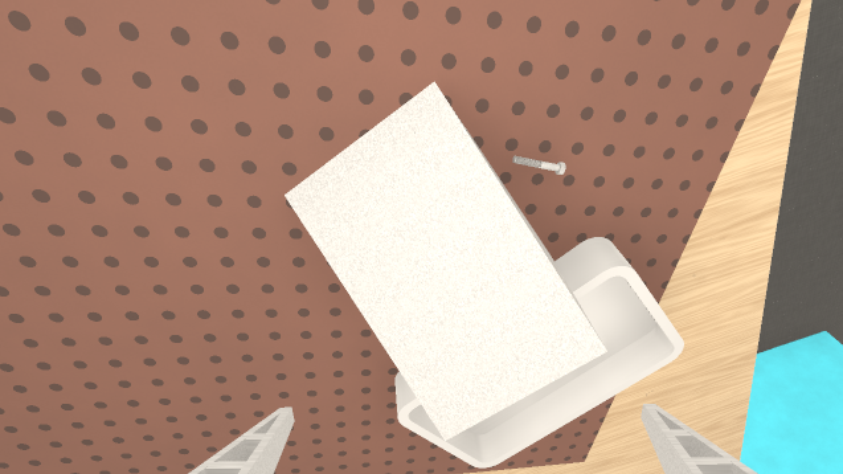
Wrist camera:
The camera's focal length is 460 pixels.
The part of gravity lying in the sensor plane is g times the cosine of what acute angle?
58 deg.
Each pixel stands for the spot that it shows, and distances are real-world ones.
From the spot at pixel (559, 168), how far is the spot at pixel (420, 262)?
7.0cm.
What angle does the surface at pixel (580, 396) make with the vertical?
0 deg.
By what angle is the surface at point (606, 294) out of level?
0 deg.
